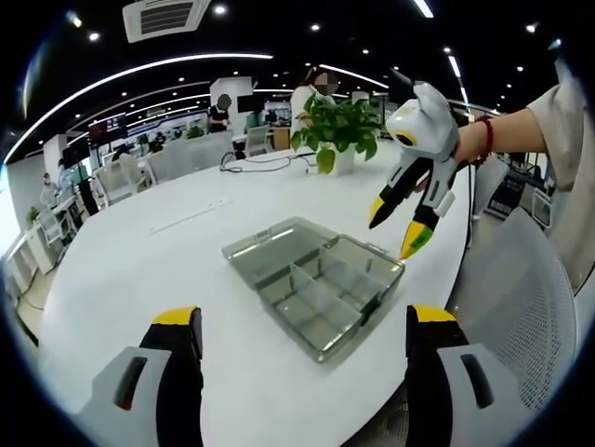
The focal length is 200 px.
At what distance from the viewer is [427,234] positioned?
0.636 ft

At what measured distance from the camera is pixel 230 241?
1.239 ft

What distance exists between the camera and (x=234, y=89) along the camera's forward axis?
4426mm

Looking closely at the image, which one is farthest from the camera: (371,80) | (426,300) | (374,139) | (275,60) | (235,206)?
(371,80)

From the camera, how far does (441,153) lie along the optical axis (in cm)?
16.4

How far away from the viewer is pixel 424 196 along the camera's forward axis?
0.20 metres

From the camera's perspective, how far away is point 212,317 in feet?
0.73

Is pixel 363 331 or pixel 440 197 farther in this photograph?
pixel 363 331

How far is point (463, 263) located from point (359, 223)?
9.52 inches

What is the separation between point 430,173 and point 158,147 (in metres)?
2.14

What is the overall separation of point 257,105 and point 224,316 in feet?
13.56

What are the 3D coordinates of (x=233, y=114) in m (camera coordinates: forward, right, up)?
(3.806, -1.570, 2.483)

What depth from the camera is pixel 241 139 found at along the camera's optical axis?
280.6 centimetres

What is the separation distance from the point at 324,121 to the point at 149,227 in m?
0.68

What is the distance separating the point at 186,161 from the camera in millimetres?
973

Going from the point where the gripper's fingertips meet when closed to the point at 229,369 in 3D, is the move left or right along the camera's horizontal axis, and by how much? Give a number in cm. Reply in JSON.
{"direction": "left", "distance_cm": 8.4}

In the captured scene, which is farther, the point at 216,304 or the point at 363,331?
the point at 216,304

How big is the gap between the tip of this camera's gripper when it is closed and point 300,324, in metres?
0.12

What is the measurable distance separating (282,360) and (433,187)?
10.18 inches

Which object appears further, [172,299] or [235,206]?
[235,206]

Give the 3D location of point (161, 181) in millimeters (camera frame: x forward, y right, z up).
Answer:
(1489, -1347, 396)

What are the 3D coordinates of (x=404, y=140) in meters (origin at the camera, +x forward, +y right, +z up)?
(0.188, 0.117, 0.094)

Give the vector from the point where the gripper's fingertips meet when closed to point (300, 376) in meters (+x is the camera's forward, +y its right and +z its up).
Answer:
(0.042, -0.005, -0.101)

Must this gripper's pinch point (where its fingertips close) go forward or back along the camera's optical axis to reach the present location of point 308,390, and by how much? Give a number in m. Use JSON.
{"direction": "forward", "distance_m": 0.027}

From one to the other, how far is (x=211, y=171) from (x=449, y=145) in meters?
1.01

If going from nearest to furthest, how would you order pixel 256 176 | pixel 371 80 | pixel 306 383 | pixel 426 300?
1. pixel 306 383
2. pixel 426 300
3. pixel 256 176
4. pixel 371 80

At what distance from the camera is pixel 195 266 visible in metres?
0.31
